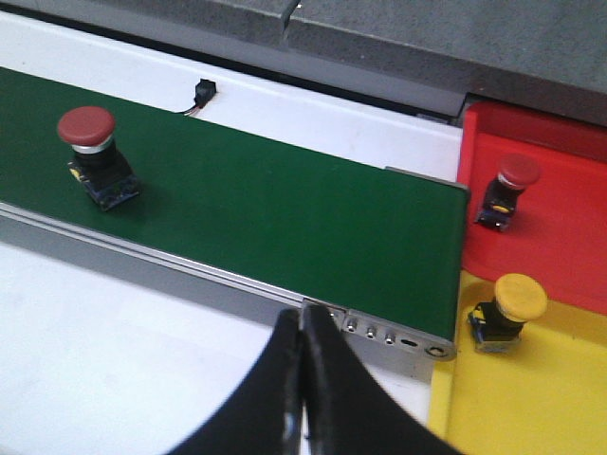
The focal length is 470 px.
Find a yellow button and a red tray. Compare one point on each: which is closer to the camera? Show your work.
Yellow button: pixel (522, 298), depth ≈ 34.6 cm
Red tray: pixel (553, 242), depth ≈ 47.4 cm
Depths: 34.6 < 47.4
Closer: yellow button
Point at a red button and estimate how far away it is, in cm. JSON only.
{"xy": [87, 125], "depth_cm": 33.6}
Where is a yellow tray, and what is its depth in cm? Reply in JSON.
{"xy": [534, 398], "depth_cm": 37.5}
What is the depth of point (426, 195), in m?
0.414
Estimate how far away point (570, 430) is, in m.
0.361
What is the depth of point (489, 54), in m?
0.510
